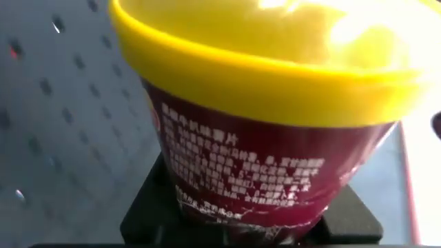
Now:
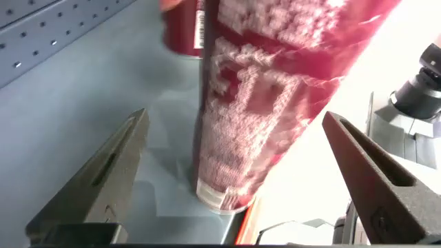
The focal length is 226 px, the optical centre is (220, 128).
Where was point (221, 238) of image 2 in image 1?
out of view
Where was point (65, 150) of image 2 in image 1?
out of view
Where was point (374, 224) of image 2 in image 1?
on the gripper
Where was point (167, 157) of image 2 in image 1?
out of view
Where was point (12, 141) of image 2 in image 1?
out of view
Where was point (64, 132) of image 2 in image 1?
out of view
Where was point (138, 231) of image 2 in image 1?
out of view
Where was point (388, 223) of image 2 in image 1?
on the gripper
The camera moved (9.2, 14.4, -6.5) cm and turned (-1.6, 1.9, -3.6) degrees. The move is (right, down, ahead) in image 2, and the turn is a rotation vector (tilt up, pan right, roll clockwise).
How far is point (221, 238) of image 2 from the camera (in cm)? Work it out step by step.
In image 1: out of view, so can't triangulate
Depth by eye ≈ 18.3 cm
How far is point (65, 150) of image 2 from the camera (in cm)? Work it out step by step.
In image 1: out of view, so can't triangulate
Depth by eye ≈ 21.0 cm
